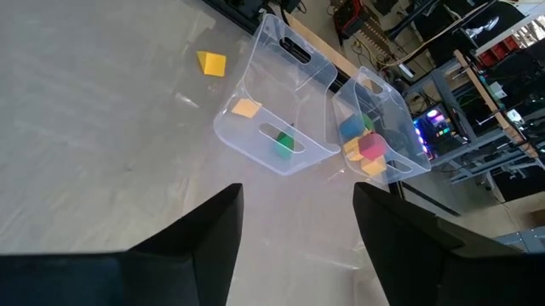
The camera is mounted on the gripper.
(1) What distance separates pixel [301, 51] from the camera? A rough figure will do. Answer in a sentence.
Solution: That's 47 cm.
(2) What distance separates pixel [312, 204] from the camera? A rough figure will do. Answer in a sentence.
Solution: That's 37 cm.
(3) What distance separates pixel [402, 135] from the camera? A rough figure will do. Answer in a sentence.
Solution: That's 54 cm.
